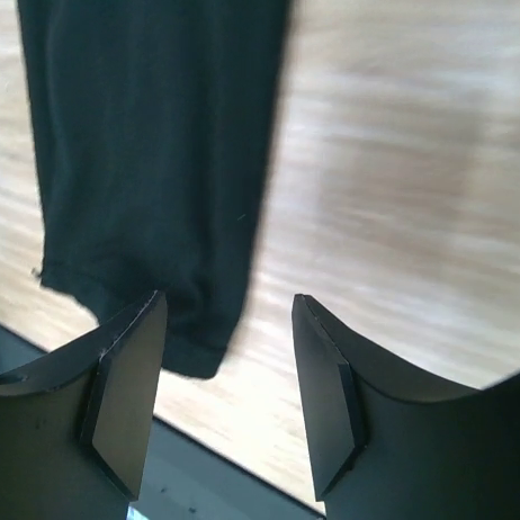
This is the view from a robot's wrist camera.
Q1. How far must the jaws travel forward to reach the level of the black cloth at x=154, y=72? Round it. Reply in plain English.
A1. Around 4 inches to go.

Q2. Does the black cloth sit on the left-hand side of the gripper in this picture? Yes or no?
A2. yes

